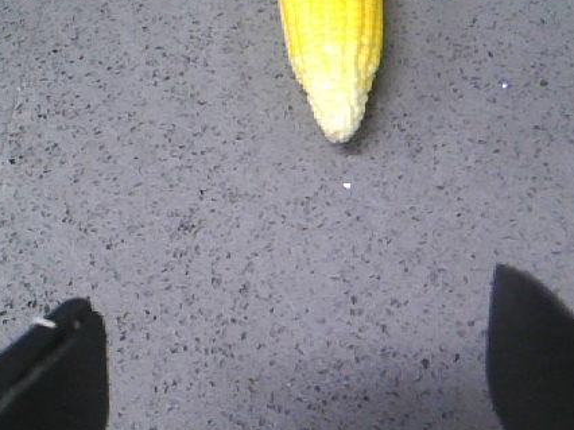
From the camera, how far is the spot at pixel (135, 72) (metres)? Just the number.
0.302
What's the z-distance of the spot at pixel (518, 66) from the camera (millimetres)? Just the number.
298
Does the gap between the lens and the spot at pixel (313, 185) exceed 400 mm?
nope
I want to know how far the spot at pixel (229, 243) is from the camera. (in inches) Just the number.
10.4
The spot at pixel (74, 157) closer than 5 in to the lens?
nope
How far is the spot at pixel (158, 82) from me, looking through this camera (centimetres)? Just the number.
29.9
